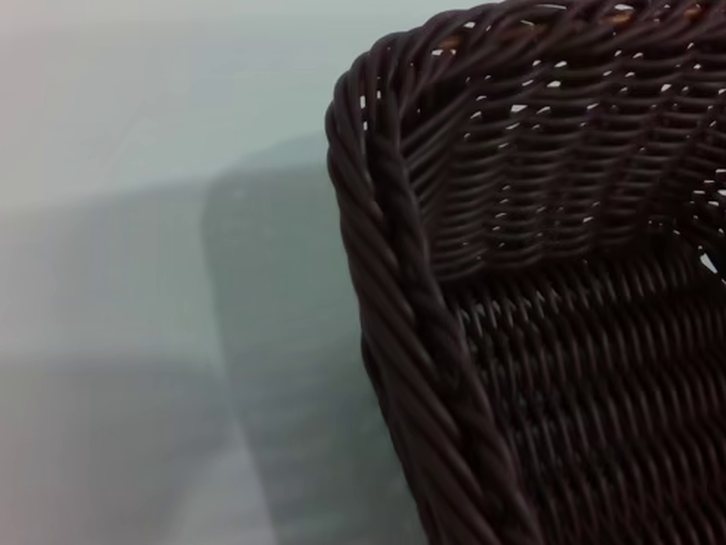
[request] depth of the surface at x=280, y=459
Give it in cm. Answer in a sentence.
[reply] The z-distance from the camera to the surface at x=280, y=459 is 26.4 centimeters.
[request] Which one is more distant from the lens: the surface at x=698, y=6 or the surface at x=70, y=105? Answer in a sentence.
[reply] In terms of distance to the camera, between the surface at x=698, y=6 and the surface at x=70, y=105 the larger belongs to the surface at x=70, y=105.
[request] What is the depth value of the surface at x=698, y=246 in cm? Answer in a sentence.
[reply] The distance between the lens and the surface at x=698, y=246 is 33.1 centimeters.
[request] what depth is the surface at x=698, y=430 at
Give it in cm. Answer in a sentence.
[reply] The depth of the surface at x=698, y=430 is 30.0 centimeters.
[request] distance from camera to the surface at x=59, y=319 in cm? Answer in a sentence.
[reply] The surface at x=59, y=319 sits 26.6 centimeters from the camera.
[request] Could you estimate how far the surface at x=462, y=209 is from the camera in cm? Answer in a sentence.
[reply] The surface at x=462, y=209 sits 27.0 centimeters from the camera.
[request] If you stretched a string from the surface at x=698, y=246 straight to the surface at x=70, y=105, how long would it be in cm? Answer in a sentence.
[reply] Taking depth into account, the surface at x=698, y=246 and the surface at x=70, y=105 are 22.5 centimeters apart.
